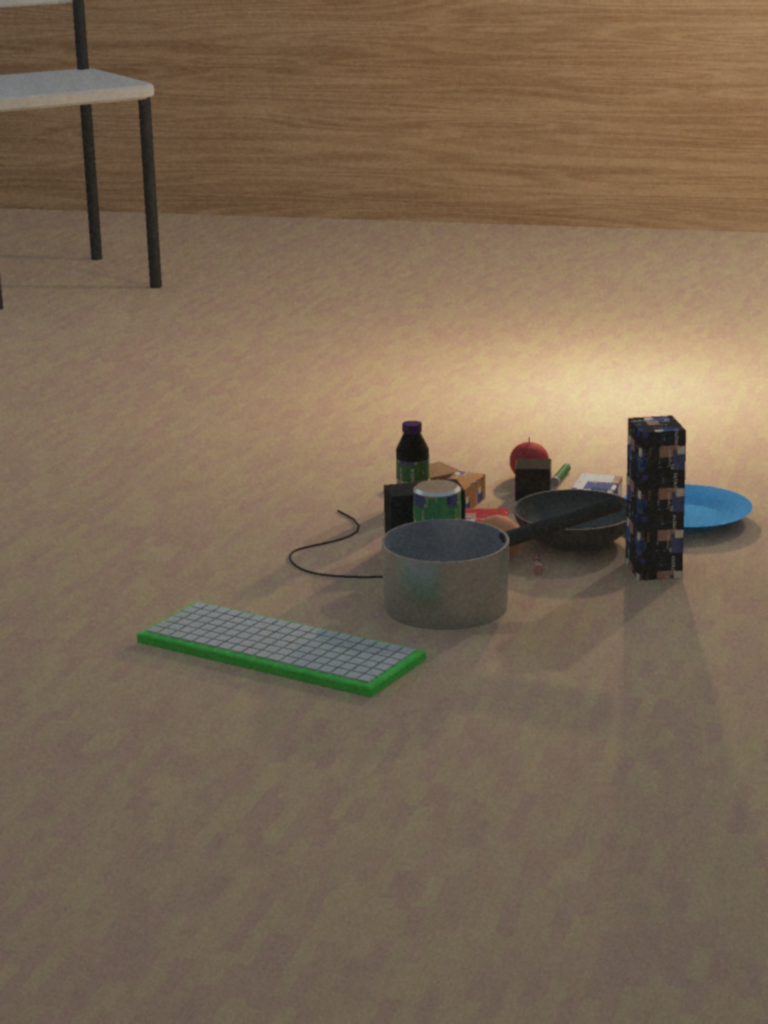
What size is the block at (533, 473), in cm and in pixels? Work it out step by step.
True size: about 5.6 cm
Edges: (533, 458), (533, 493)
Size in pixels = 493 - 458 = 35 px
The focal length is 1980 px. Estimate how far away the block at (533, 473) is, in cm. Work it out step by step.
Distance = focal length * true size / size in pixels = 1980 * 5.6 / 35 = 316.8 cm
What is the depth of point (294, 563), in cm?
281.5
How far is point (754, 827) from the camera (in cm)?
205.6
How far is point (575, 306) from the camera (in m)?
4.278
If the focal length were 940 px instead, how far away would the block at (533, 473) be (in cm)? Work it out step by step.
Distance = focal length * true size / size in pixels = 940 * 5.6 / 35 = 150.4 cm
